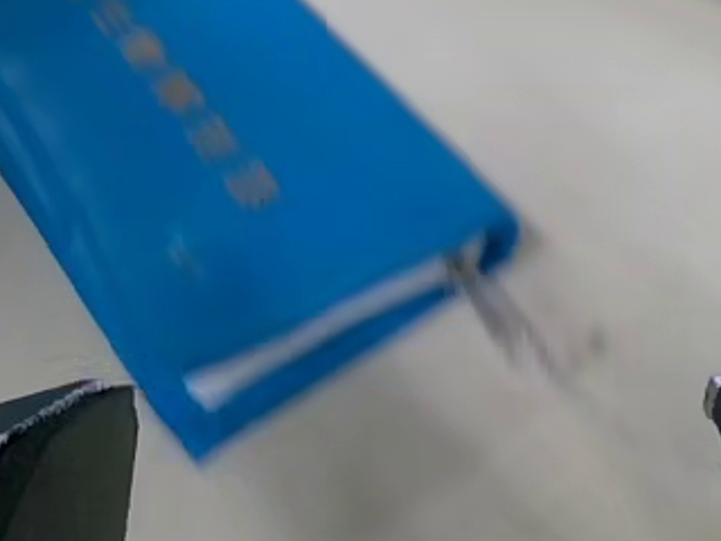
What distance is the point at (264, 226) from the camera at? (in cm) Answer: Its depth is about 18.1 centimeters.
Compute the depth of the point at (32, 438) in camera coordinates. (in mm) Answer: The camera is 72 millimeters from the point at (32, 438).
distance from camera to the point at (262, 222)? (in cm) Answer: Roughly 18.2 centimeters.
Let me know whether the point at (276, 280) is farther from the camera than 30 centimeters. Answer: nope
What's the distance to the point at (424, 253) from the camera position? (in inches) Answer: About 7.0 inches from the camera.
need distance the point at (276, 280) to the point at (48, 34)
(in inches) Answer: It's about 3.6 inches.
